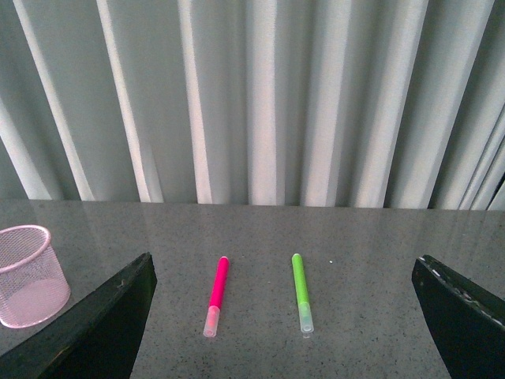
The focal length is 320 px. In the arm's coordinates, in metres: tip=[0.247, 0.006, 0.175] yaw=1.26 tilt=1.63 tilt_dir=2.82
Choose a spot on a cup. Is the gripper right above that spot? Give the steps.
Cup: pixel (29, 275)
Spot straight below the gripper: below the image
Error right in the image ≈ -0.274 m
Error up in the image ≈ 0.204 m
Image right, in the arm's axes = (cos(yaw), sin(yaw)) = (cos(1.26), sin(1.26)) = (0.306, 0.952)
Image up, in the arm's axes = (-sin(yaw), cos(yaw)) = (-0.952, 0.306)
Move = error right × image right + error up × image up = -0.274 × (0.306, 0.952) + 0.204 × (-0.952, 0.306) = (-0.278, -0.198) m
Goal = tip + move = (0.247, 0.006) + (-0.278, -0.198) = (-0.031, -0.192) m
Length of the move = √((-0.278)² + (-0.198)²) = 0.341 m
Lined up (within 0.02 m)? 0.341 ≥ 0.02, so no
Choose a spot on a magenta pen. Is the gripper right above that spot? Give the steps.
Magenta pen: pixel (217, 294)
Spot straight below the gripper: below the image
Error right in the image ≈ -0.062 m
Error up in the image ≈ 0.239 m
Image right, in the arm's axes = (cos(yaw), sin(yaw)) = (cos(1.26), sin(1.26)) = (0.306, 0.952)
Image up, in the arm's axes = (-sin(yaw), cos(yaw)) = (-0.952, 0.306)
Move = error right × image right + error up × image up = -0.062 × (0.306, 0.952) + 0.239 × (-0.952, 0.306) = (-0.246, 0.014) m
Goal = tip + move = (0.247, 0.006) + (-0.246, 0.014) = (0.001, 0.020) m
Length of the move = √((-0.246)² + 0.014²) = 0.246 m
Lined up (within 0.02 m)? 0.246 ≥ 0.02, so no
